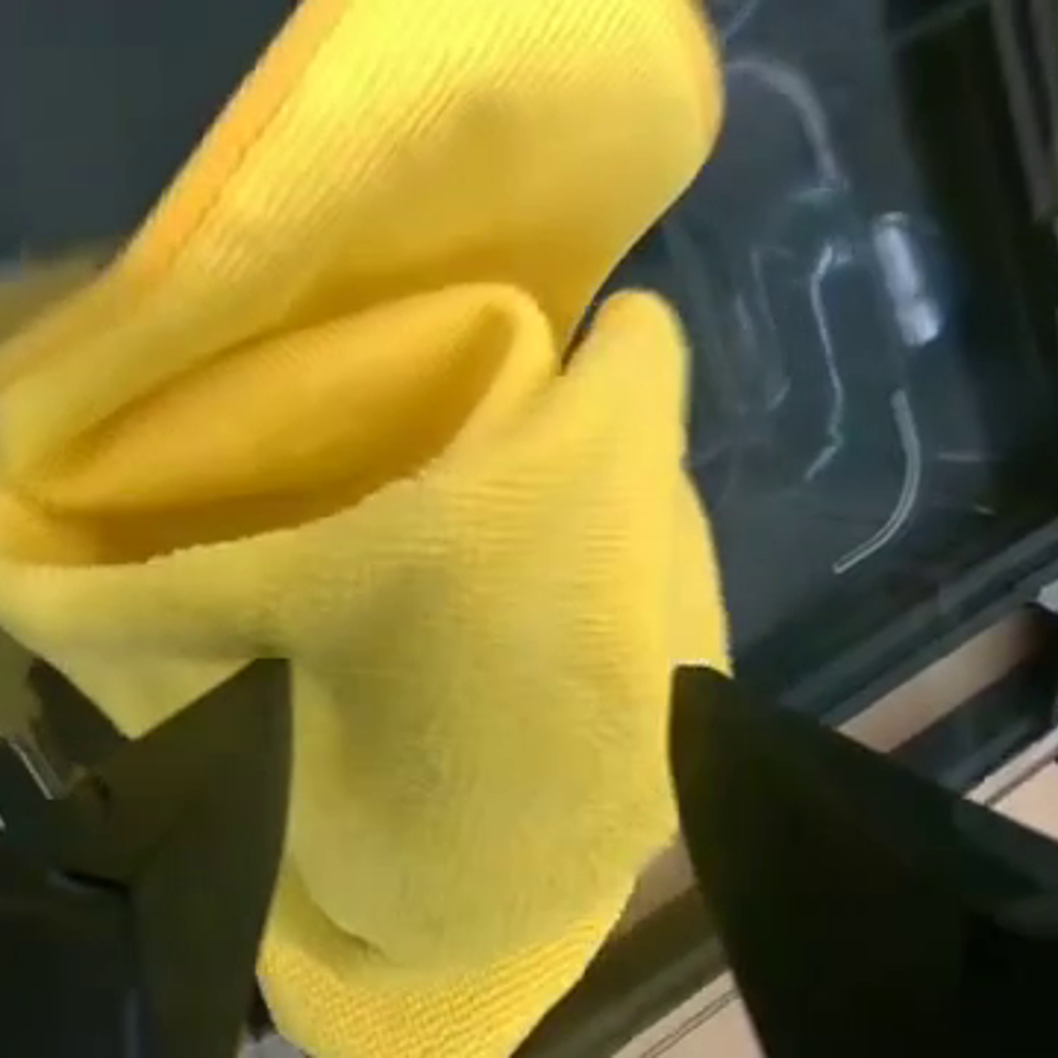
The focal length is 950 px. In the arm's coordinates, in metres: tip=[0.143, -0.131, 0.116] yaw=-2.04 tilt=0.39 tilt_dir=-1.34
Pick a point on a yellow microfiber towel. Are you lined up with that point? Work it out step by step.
Yellow microfiber towel: pixel (398, 504)
Where the gripper would land: (496, 694)
Offset right in the picture ≈ -0.015 m
Offset up in the picture ≈ 0.023 m
Picture right, in the arm's axes = (cos(yaw), sin(yaw)) = (cos(-2.04), sin(-2.04)) = (-0.452, -0.892)
Picture up, in the arm's axes = (-sin(yaw), cos(yaw)) = (0.892, -0.452)
Move = offset right × picture right + offset up × picture up = -0.015 × (-0.452, -0.892) + 0.023 × (0.892, -0.452) = (0.027, 0.003) m
Target = tip + move = (0.143, -0.131) + (0.027, 0.003) = (0.170, -0.128) m
Length of the move = √(0.027² + 0.003²) = 0.027 m
Lined up (within 0.02 m)? 0.027 ≥ 0.02, so no
